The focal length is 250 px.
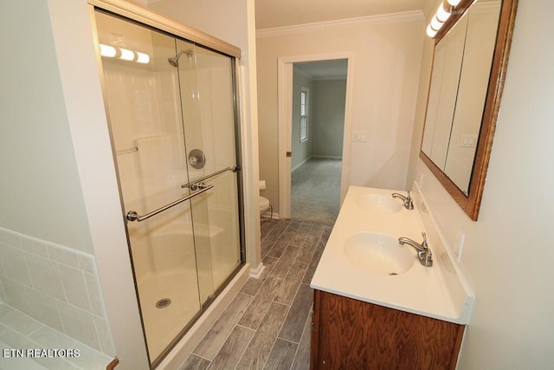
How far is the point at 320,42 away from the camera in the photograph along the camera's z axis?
2943 millimetres

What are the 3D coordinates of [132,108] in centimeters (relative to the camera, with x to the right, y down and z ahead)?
(-112, -59, 198)

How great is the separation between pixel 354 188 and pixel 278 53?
194 cm

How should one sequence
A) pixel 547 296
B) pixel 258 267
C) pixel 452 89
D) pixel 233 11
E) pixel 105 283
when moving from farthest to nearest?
pixel 258 267, pixel 233 11, pixel 452 89, pixel 105 283, pixel 547 296

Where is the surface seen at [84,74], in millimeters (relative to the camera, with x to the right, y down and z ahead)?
(-661, -380, 872)

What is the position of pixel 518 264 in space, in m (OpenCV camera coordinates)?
(0.60, 0.20, 0.63)

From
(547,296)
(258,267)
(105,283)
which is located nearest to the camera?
(547,296)

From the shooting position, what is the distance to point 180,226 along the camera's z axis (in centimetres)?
226

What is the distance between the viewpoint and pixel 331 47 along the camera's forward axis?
2.92 meters

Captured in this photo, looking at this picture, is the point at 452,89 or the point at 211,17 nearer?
the point at 452,89

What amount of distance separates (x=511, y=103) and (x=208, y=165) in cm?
189

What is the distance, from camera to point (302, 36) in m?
2.99

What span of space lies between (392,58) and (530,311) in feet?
9.14

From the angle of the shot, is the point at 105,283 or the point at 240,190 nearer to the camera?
the point at 105,283

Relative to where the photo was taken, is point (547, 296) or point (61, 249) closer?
point (547, 296)

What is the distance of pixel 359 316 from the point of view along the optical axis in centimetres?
107

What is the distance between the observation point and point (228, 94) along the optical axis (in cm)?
203

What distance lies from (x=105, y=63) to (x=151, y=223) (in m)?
1.21

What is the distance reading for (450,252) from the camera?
109 centimetres

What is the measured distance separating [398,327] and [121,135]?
2099 millimetres

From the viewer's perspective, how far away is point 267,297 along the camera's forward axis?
7.00 ft

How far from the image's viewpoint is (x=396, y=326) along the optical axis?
3.35 ft

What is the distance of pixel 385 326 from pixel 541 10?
110cm
